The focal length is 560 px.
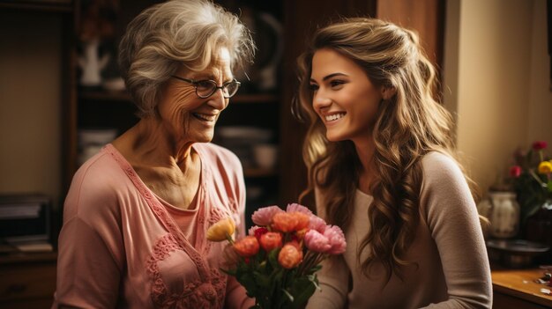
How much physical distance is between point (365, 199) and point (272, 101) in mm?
1406

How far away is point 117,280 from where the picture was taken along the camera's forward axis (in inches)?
54.3

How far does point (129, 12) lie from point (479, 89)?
1699 millimetres

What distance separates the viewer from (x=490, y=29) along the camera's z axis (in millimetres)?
2240

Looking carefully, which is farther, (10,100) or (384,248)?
(10,100)

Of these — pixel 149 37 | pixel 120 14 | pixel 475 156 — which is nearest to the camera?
pixel 149 37

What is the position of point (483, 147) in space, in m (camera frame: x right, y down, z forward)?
(0.85, -0.03, 2.29)

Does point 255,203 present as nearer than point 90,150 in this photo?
No

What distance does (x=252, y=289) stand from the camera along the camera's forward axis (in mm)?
1120

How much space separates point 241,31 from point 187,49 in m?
0.22

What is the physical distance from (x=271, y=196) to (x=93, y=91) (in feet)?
3.60

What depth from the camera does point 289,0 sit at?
2.73m

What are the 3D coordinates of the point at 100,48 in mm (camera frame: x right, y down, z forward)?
(-800, -481, 2531)

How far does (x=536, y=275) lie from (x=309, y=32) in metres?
1.37

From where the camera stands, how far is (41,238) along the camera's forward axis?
2312mm

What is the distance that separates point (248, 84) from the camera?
2912mm

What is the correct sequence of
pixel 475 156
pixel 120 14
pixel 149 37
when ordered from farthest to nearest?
pixel 120 14, pixel 475 156, pixel 149 37

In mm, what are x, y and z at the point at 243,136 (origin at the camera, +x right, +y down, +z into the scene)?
(-166, -91, 2867)

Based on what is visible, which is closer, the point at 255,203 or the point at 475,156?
the point at 475,156

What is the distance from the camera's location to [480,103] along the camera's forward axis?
2252 millimetres

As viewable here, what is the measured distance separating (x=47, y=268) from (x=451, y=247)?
161cm

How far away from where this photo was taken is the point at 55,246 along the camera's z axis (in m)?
2.34

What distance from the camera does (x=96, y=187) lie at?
135cm
